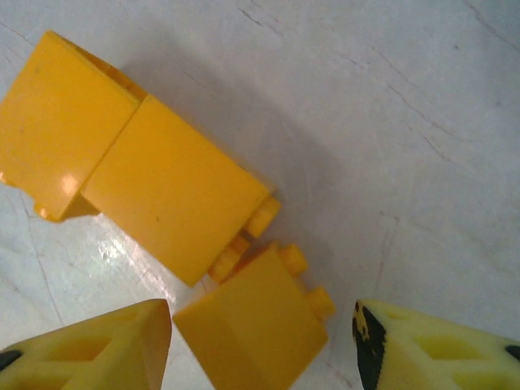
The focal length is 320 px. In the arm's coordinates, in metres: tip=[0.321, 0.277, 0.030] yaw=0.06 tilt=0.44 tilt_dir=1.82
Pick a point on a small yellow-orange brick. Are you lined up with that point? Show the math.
Small yellow-orange brick: pixel (243, 345)
Where the gripper would land: (261, 316)
Gap right in the image ≈ -0.003 m
Gap up in the image ≈ -0.001 m
Image right, in the arm's axes = (cos(yaw), sin(yaw)) = (cos(0.06), sin(0.06)) = (0.998, 0.060)
Image up, in the arm's axes = (-sin(yaw), cos(yaw)) = (-0.060, 0.998)
Move = gap right × image right + gap up × image up = -0.003 × (0.998, 0.060) + (-0.001) × (-0.060, 0.998) = (-0.003, -0.001) m
New position = tip + move = (0.321, 0.277) + (-0.003, -0.001) = (0.318, 0.276) m
Distance to move = √((-0.003)² + (-0.001)²) = 0.003 m
Lined up (within 0.02 m)? 0.003 < 0.02, so yes
